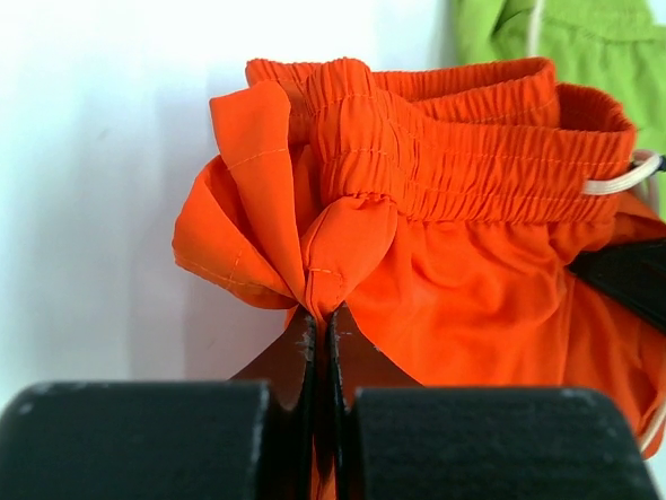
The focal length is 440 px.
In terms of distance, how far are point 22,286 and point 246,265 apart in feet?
0.411

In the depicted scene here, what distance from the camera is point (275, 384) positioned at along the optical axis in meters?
0.079

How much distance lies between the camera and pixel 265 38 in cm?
27.0

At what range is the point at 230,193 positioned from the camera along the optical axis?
0.464 ft

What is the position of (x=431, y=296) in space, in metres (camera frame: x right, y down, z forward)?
(0.045, 0.021, 0.203)

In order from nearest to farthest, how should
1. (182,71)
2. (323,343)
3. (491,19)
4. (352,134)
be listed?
(323,343)
(352,134)
(182,71)
(491,19)

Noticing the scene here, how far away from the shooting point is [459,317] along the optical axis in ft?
0.679

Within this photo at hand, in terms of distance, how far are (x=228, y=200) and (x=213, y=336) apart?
0.101 metres

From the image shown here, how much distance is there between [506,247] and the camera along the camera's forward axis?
0.217 m

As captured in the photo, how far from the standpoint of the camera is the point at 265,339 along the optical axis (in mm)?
229

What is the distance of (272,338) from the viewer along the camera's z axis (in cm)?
23.1

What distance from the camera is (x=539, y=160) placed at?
0.661ft

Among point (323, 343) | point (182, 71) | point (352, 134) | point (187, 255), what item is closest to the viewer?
point (323, 343)

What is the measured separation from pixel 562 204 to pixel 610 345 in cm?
7.8

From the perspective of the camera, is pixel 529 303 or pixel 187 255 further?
pixel 529 303

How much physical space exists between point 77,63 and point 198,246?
15.2cm

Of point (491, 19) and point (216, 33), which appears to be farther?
point (491, 19)

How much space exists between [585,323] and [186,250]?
20.5cm

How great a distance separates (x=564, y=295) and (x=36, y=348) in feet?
0.827

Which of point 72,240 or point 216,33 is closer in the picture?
point 72,240

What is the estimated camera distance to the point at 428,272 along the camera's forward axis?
0.660 ft

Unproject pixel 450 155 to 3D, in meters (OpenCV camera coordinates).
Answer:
(0.052, -0.042, 0.196)

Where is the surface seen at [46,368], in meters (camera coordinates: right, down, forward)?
(-0.123, 0.051, 0.183)
